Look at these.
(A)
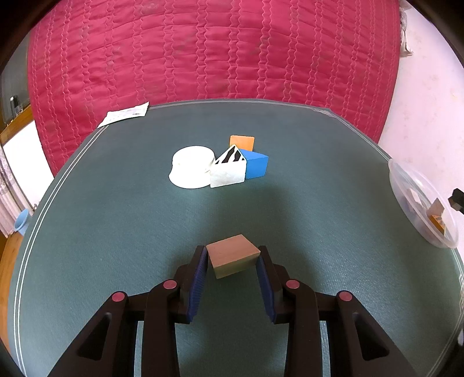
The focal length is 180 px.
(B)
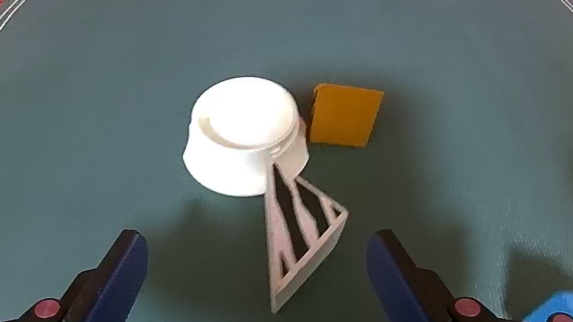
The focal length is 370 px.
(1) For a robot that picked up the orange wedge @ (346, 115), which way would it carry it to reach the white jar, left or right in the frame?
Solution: Left
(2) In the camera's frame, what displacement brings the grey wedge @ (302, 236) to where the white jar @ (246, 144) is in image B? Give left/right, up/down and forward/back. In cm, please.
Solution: 2.1 cm left, 3.1 cm up, 3.5 cm forward
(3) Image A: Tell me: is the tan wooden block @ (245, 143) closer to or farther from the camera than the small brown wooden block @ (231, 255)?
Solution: Farther
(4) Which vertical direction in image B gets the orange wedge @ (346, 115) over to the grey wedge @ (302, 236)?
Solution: Down
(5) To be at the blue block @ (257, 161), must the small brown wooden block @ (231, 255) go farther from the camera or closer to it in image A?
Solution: Farther
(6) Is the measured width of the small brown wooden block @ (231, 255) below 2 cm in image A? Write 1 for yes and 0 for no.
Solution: 0
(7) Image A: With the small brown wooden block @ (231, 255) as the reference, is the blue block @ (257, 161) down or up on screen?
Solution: Up
